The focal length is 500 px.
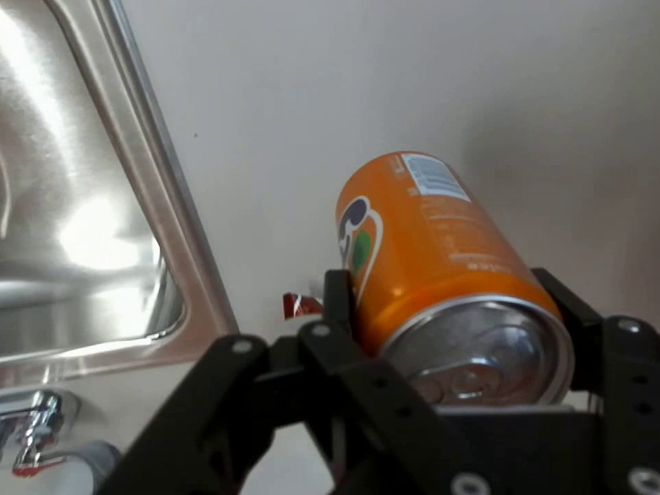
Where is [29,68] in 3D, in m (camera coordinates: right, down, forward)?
(-0.224, -0.134, 0.380)

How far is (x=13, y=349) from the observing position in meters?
0.450

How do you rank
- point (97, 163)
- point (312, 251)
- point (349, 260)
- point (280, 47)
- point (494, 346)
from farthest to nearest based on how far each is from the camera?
point (97, 163) → point (312, 251) → point (280, 47) → point (349, 260) → point (494, 346)

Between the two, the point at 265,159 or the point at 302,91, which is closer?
the point at 302,91

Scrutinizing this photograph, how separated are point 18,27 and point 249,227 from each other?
0.216m

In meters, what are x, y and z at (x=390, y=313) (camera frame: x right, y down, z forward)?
(0.016, 0.017, 0.132)

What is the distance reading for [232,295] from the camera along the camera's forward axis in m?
0.407

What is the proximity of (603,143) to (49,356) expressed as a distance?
1.549ft

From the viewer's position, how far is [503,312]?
12.9 cm

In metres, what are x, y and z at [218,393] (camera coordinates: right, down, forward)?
(-0.022, 0.029, 0.102)

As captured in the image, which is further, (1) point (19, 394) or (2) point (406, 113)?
(1) point (19, 394)

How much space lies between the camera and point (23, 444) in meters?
0.443

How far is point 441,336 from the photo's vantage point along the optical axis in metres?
0.131

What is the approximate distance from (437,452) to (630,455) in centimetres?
2.9

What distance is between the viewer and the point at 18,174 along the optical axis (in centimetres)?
43.7

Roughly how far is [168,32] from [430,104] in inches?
6.22

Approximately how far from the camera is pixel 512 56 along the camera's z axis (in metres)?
0.295

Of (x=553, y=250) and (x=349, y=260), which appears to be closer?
(x=349, y=260)

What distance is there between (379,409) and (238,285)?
0.322 metres

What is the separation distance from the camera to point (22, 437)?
449 mm

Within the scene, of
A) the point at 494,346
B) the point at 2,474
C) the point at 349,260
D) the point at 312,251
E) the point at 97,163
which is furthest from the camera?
the point at 2,474

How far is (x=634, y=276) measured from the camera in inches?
16.71

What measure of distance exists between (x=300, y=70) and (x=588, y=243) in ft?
0.872
